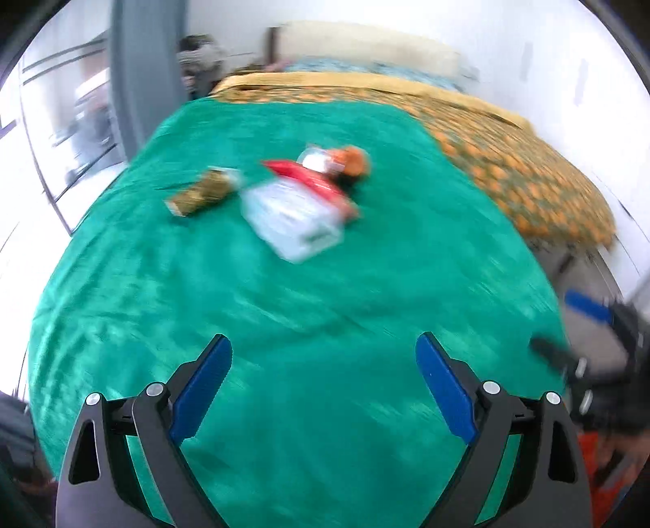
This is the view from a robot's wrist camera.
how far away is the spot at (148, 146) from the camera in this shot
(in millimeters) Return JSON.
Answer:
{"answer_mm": 403}
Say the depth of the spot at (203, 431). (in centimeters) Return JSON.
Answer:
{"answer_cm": 12}
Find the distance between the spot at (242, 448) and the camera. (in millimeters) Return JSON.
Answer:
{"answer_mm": 120}
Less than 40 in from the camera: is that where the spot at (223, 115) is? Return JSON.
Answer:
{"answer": true}
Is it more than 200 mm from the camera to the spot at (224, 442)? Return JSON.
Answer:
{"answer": false}
